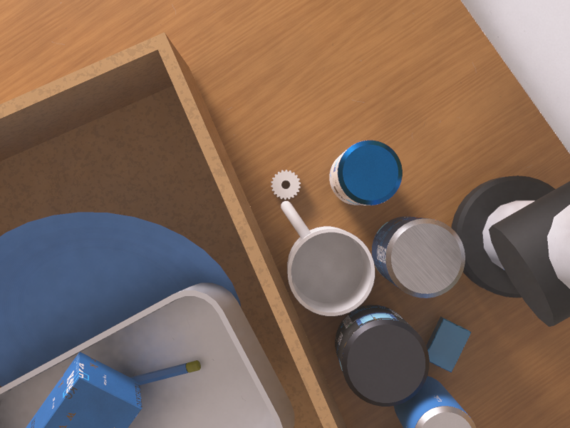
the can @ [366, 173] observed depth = 68.9 centimeters
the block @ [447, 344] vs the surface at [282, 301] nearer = The surface at [282, 301]
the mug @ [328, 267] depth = 82.0 centimeters
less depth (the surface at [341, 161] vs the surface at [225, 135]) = The surface at [341, 161]
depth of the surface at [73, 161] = 82.0 centimeters
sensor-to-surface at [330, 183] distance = 81.6 centimeters
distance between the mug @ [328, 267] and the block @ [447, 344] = 13.4 centimeters
